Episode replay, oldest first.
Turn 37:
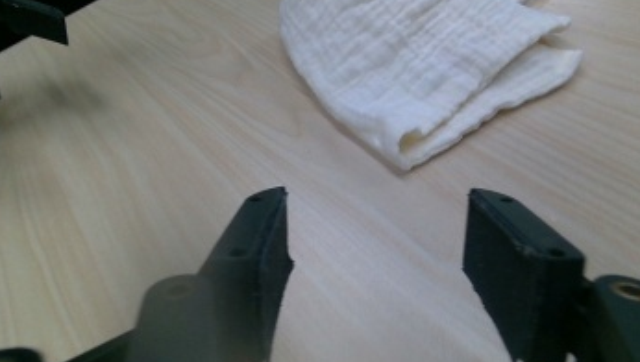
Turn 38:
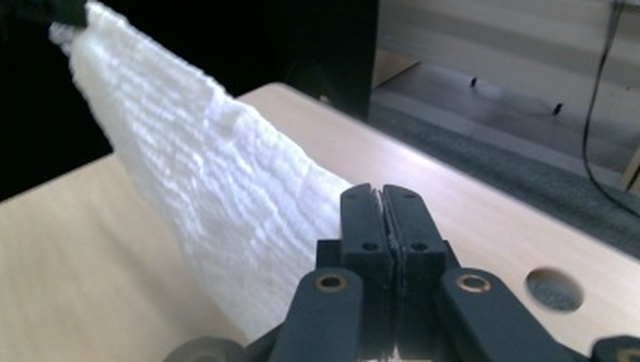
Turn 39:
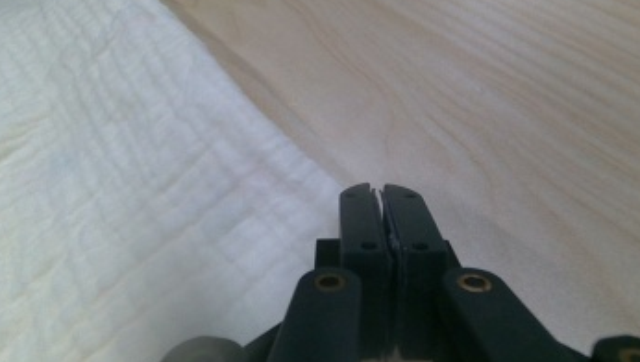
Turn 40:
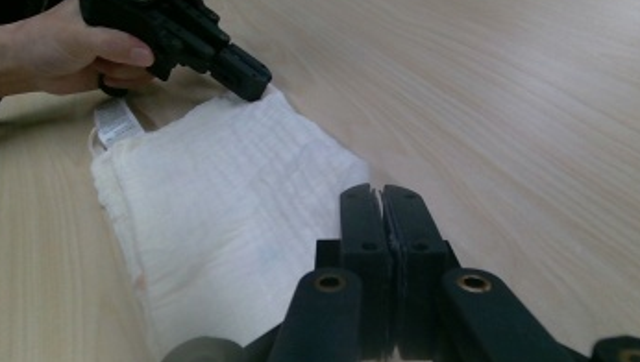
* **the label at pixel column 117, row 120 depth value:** 34 centimetres
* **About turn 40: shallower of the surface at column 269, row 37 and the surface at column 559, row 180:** the surface at column 559, row 180
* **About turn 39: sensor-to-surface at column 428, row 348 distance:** 8 centimetres
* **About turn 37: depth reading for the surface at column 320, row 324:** 16 centimetres
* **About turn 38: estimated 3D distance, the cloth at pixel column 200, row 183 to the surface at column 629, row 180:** 150 centimetres
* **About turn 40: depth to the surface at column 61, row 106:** 39 centimetres
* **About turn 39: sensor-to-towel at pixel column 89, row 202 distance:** 15 centimetres
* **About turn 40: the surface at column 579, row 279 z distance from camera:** 17 centimetres
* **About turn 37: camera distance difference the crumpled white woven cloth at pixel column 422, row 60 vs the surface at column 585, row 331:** 16 centimetres
